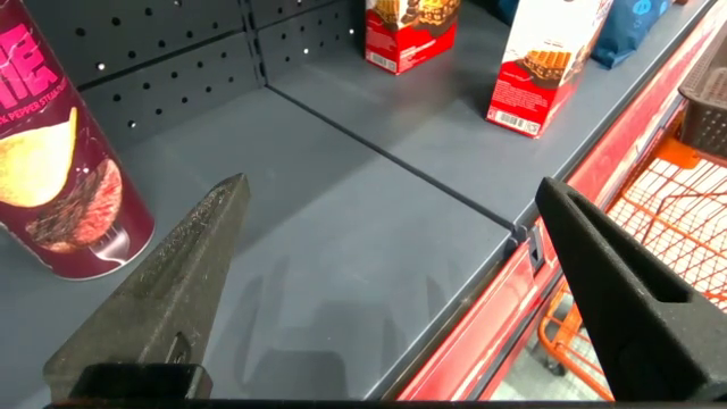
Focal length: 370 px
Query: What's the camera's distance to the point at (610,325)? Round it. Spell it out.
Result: nine centimetres
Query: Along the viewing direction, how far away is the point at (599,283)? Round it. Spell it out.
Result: nine centimetres
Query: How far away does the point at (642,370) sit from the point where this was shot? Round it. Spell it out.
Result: eight centimetres
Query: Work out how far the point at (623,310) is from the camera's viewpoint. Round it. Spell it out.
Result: eight centimetres
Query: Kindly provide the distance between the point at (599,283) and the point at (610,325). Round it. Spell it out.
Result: one centimetre
